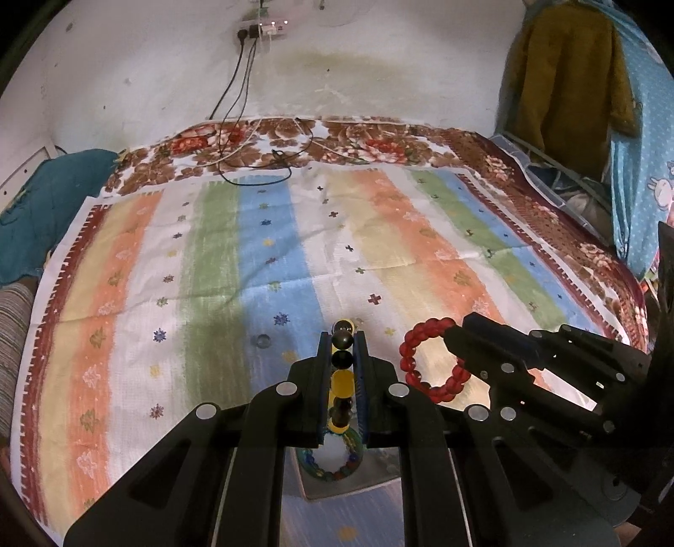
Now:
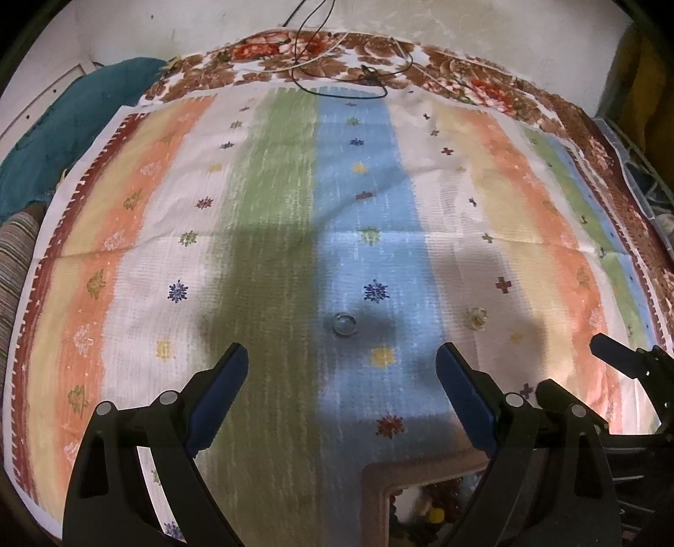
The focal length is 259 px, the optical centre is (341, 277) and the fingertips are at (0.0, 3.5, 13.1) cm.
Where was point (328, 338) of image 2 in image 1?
[254, 350]
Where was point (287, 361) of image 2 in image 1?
[231, 366]
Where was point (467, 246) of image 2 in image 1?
[344, 280]
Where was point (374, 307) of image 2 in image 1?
[281, 328]
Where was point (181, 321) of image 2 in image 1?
[164, 352]
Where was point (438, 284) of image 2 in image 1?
[322, 308]
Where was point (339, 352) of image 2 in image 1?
[261, 357]
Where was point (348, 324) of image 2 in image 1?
[265, 340]
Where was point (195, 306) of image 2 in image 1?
[172, 342]
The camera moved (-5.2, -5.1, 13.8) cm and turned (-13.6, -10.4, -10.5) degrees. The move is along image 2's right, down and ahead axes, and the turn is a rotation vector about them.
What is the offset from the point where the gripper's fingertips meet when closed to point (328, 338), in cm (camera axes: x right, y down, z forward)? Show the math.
Same point in image 1: (254, 350)
Lens distortion: small
Corrected for the turn = (254, 350) rotated by (13.6, 10.4, 10.5) degrees = (300, 274)
Disparity in y = 274 - 338 = -64 px
Pixels from centre = 274 - 277 = -3 px
Depth = (focal length · move down - pixels from centre · move ahead) / disparity = (259 · (-5.1) - (-3) · 13.8) / (-64) = (-1320.9 - (-41.4)) / (-64) = -1279.5 / (-64) = 20.0 cm
Right of the camera = (x - centre x) · depth / focal length = (328 - 341) · 20.0 / 259 = -1.0 cm
Down from the camera = (y - centre y) · depth / focal length = (338 - 277) · 20.0 / 259 = 4.7 cm
From the fingertips = (right, down, depth) - fingertips = (-1.0, 4.7, 20.0) - (0.0, 3.5, 13.1) = (-1.0, 1.2, 6.9) cm
Between the fingers? no
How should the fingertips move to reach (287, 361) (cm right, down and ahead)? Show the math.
Same point in image 1: (231, 366)
Lens distortion: too large to triangulate
Estimated depth ≈ 19.3 cm
Right of the camera ≈ -4.2 cm
Down from the camera ≈ 6.6 cm
From the fingertips = (right, down, depth) - fingertips = (-4.2, 6.6, 19.3) - (0.0, 3.5, 13.1) = (-4.2, 3.1, 6.2) cm
Between the fingers? no
